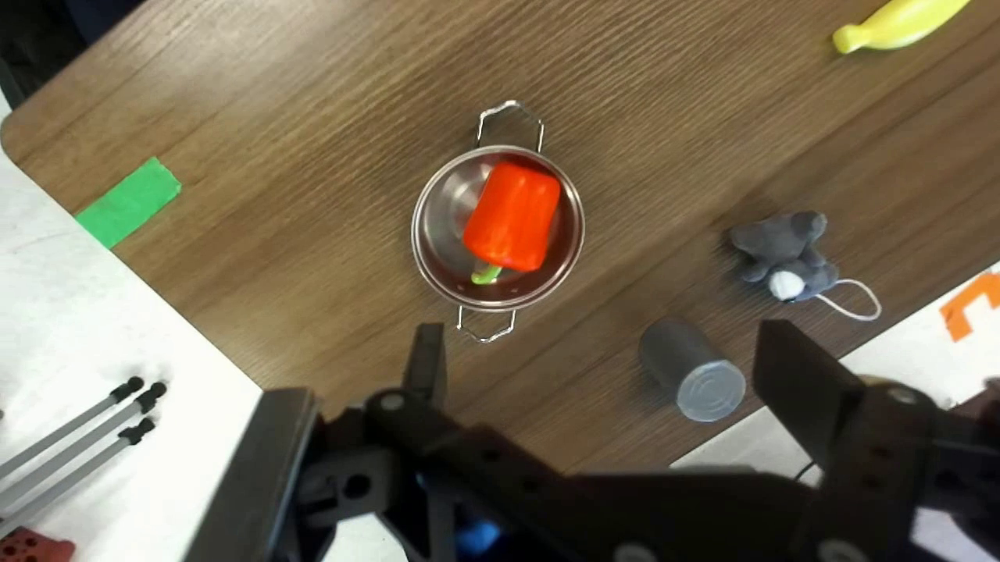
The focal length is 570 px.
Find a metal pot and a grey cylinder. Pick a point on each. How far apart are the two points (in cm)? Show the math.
Metal pot: at (445, 227), depth ≈ 34.4 cm
Grey cylinder: at (691, 370), depth ≈ 33.7 cm
Offset in the image plane ≈ 16.8 cm
Depth offset = 34.4 − 33.7 = 0.7 cm
Total distance = √(offset in the image plane² + depth offset²) = √(16.8² + 0.7²) = 16.8 cm
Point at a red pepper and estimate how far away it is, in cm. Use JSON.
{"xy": [512, 218], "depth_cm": 31.7}
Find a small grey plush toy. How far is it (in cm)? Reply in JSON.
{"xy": [781, 250], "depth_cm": 36.0}
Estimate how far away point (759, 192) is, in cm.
36.6
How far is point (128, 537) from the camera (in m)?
1.305
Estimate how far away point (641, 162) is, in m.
0.348
